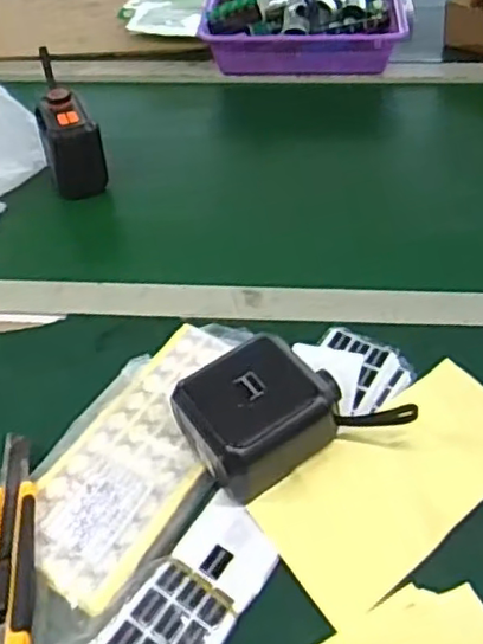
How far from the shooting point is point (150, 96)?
39.53 inches

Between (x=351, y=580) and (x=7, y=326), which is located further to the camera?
(x=7, y=326)

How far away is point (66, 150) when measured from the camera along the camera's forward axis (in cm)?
75.9

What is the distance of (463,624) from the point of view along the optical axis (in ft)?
1.546

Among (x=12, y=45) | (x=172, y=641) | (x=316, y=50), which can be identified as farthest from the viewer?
(x=12, y=45)

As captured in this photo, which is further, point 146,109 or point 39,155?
point 146,109

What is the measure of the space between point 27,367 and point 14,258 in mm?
265

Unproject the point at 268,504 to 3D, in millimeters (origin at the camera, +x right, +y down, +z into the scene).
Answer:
(19, 118, 520)

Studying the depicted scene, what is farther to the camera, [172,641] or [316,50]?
[316,50]

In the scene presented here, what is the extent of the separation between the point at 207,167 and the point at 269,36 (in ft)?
0.716

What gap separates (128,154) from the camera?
1029mm

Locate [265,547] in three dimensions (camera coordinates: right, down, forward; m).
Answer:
(0.017, 0.140, 0.504)

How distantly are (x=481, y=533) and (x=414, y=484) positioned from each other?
5.1 cm

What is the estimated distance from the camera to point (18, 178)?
0.805m

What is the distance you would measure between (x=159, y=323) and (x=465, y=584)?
31.6cm

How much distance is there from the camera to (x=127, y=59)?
3.284 ft

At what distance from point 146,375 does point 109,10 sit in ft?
2.528

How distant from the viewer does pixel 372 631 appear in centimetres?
47.4

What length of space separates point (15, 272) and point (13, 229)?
51 mm

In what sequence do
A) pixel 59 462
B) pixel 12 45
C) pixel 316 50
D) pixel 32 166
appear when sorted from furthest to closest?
pixel 12 45, pixel 316 50, pixel 32 166, pixel 59 462

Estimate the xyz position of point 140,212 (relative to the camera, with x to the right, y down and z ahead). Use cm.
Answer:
(-14.7, -16.3, 105.8)

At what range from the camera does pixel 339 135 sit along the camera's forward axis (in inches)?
40.87

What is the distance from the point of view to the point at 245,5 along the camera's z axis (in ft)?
2.975
